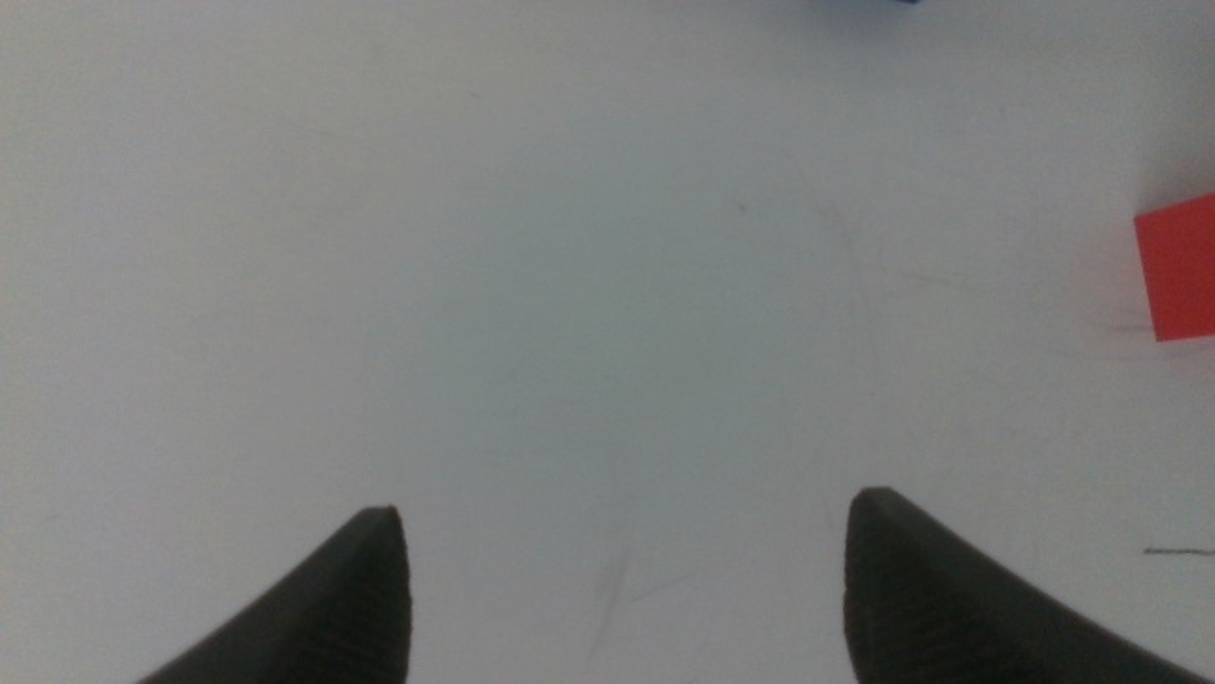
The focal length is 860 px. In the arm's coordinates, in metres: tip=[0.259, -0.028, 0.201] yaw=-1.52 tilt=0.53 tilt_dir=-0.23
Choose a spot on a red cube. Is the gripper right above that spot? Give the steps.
Red cube: pixel (1174, 230)
Going straight down, the gripper lands at: (547, 498)
Gap right in the image ≈ 0.242 m
Gap up in the image ≈ 0.089 m
Image right, in the arm's axes = (cos(yaw), sin(yaw)) = (cos(-1.52), sin(-1.52)) = (0.051, -0.999)
Image up, in the arm's axes = (-sin(yaw), cos(yaw)) = (0.999, 0.051)
Move = gap right × image right + gap up × image up = 0.242 × (0.051, -0.999) + 0.089 × (0.999, 0.051) = (0.101, -0.237) m
Target = tip + move = (0.259, -0.028) + (0.101, -0.237) = (0.360, -0.265) m
Distance to move = √(0.101² + (-0.237)²) = 0.258 m
Lined up (within 0.02 m)? 0.258 ≥ 0.02, so no
